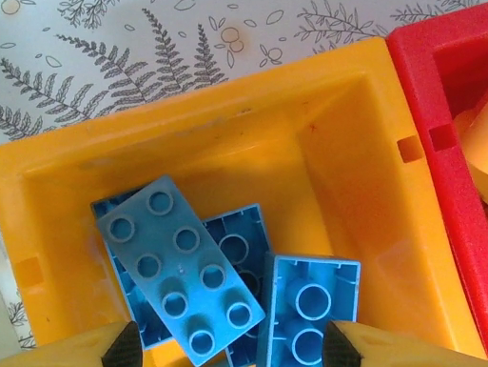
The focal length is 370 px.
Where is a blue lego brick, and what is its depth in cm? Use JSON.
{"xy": [155, 234], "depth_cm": 13.2}
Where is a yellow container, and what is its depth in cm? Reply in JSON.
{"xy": [311, 138], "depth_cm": 16.3}
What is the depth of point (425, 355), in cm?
7.0
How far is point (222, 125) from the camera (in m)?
0.112
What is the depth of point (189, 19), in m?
0.182
